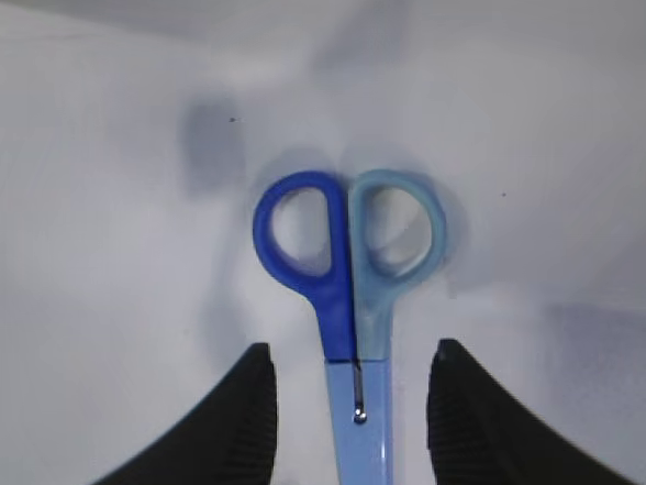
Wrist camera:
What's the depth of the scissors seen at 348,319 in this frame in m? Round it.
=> 0.15 m
